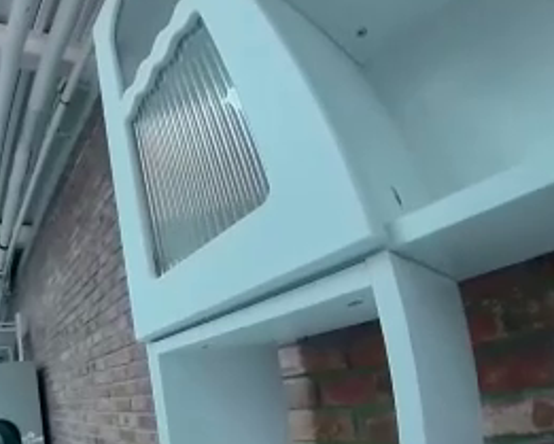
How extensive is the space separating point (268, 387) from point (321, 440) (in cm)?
16.7

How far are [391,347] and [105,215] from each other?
1214mm

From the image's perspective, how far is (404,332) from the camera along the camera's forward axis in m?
0.180

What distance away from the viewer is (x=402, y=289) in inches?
7.63

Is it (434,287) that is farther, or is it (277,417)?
(277,417)

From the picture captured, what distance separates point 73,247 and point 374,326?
1426mm

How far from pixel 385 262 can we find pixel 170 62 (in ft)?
1.074

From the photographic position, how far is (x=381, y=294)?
19.4 cm

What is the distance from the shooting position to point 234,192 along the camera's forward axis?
0.279 metres

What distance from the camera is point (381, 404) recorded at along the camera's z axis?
1.497ft

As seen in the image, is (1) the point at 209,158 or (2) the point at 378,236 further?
(1) the point at 209,158

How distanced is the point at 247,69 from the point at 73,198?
1.518 meters

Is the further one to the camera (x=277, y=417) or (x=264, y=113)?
(x=277, y=417)

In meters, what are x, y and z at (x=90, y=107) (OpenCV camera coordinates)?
(-0.822, -0.609, 1.418)

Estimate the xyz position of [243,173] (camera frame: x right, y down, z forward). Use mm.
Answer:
(-26, -39, 274)

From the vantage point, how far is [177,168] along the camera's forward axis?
0.342 m

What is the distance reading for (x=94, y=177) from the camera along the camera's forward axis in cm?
128.0

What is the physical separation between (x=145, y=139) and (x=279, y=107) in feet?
0.725

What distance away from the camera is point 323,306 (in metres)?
0.236

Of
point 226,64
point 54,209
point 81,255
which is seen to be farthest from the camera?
point 54,209

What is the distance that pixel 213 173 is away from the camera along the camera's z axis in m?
0.301

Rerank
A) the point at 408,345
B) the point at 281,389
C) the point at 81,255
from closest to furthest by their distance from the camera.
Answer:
1. the point at 408,345
2. the point at 281,389
3. the point at 81,255

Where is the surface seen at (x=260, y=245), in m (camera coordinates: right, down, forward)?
(-0.012, 0.016, 0.240)
